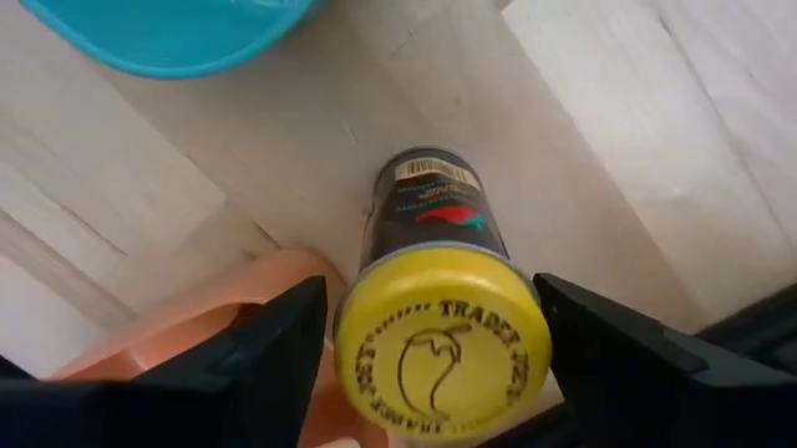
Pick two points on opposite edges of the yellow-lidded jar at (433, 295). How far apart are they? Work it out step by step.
Physical span ~ 4.2 cm
Endpoints: (359, 275), (548, 326)
Span in the image = sqrt((548 - 359)**2 + (326 - 275)**2) = 196 px
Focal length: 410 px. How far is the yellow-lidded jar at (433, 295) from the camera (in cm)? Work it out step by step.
Depth = focal length * physical span / span in the image = 410 * 4.2 / 196 = 8.8 cm
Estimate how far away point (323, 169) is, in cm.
18.5
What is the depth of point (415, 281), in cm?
8.1
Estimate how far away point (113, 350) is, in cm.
15.9
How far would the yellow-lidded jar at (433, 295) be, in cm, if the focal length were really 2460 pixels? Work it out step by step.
Depth = focal length * physical span / span in the image = 2460 * 4.2 / 196 = 52.7 cm
